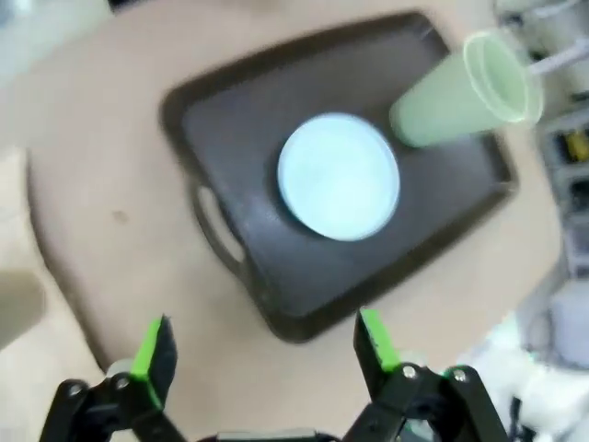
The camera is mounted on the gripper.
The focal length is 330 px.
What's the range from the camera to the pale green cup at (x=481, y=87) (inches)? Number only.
8.9

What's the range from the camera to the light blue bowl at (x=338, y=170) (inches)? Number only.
12.0

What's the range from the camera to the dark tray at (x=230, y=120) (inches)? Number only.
13.4

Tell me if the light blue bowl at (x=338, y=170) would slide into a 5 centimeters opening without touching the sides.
No.

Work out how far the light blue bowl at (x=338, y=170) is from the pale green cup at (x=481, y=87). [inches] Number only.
5.9

